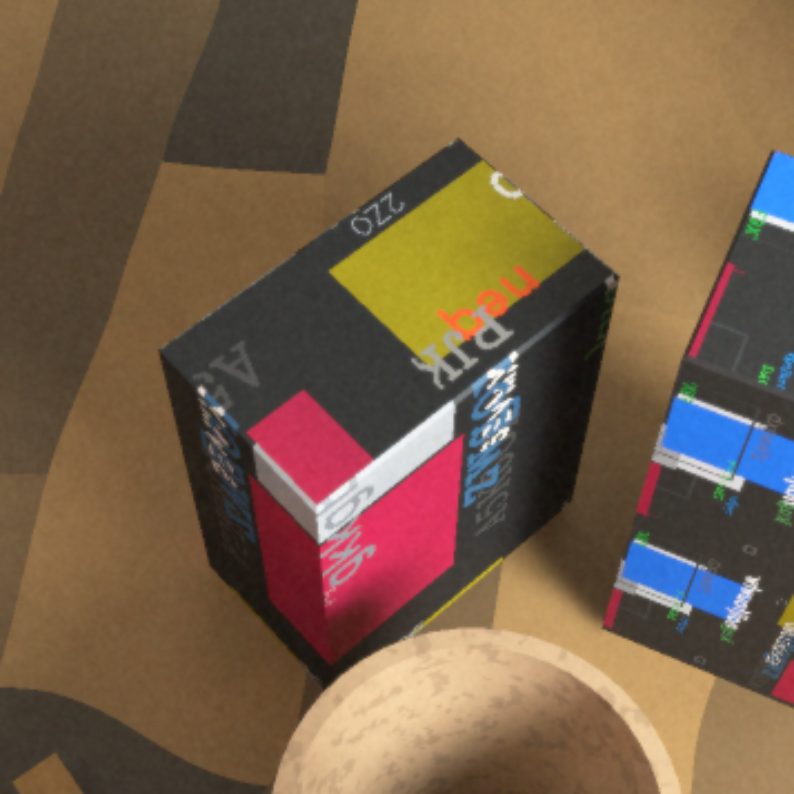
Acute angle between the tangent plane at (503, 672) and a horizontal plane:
82 degrees
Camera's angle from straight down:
30 degrees
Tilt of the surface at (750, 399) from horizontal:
90 degrees
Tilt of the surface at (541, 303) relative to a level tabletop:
0 degrees
